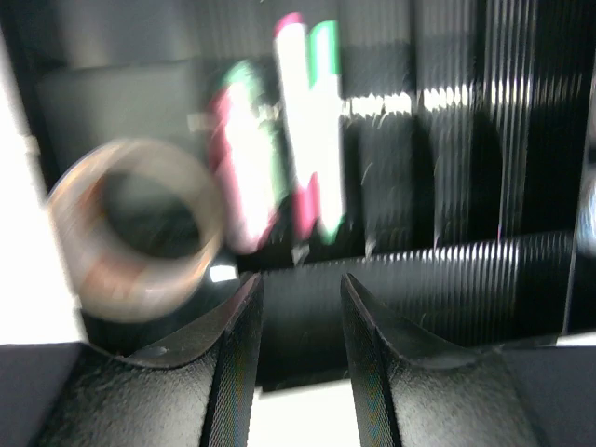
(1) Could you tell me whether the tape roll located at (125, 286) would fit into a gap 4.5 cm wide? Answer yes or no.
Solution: No.
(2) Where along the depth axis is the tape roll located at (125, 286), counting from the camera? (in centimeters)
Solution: That's 20.2 cm.
